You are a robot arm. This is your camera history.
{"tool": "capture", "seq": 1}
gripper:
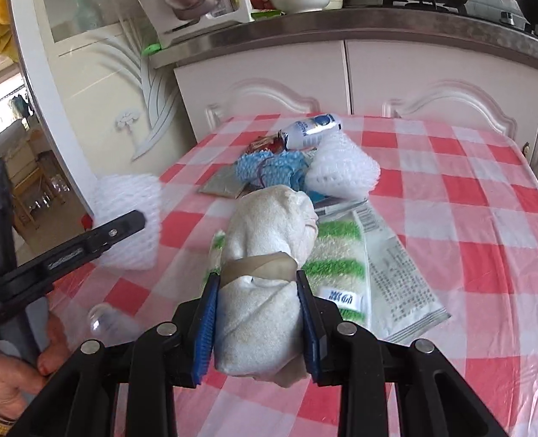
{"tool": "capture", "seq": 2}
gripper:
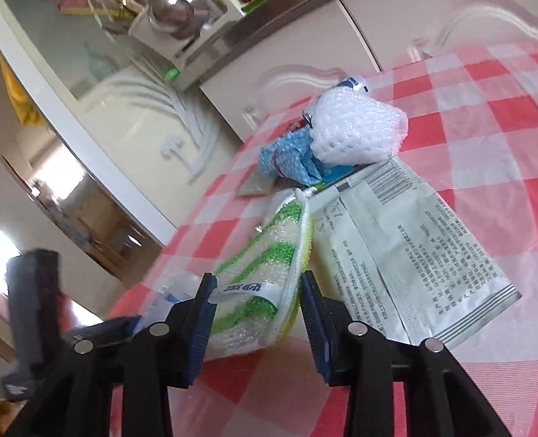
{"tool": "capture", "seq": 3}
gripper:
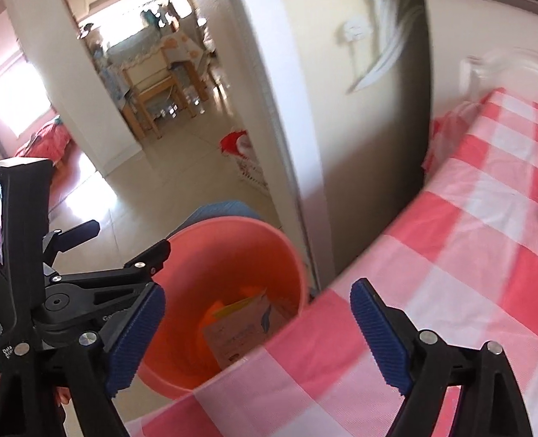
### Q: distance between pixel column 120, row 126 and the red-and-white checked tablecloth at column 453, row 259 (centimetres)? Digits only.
226.9

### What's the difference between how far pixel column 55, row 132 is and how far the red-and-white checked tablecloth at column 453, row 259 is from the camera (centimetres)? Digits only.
248.3

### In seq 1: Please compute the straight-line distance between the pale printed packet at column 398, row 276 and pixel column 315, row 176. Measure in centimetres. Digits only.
10.7

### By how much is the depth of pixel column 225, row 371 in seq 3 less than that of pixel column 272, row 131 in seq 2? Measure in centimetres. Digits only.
29.9

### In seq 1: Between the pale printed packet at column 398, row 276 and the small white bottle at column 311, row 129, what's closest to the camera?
pale printed packet

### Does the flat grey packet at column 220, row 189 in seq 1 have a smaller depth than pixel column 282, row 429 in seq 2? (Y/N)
N

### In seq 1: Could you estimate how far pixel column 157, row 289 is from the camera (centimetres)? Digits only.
23.3

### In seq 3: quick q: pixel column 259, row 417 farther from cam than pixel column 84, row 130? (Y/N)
N

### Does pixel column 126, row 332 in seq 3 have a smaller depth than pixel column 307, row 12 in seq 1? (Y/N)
Y

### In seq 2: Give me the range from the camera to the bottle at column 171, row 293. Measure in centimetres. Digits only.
19.1

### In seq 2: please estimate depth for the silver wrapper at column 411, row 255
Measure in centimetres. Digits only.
12.8

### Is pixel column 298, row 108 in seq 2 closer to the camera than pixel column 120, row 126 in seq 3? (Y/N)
Y

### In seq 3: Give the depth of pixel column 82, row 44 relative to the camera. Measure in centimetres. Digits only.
125.5

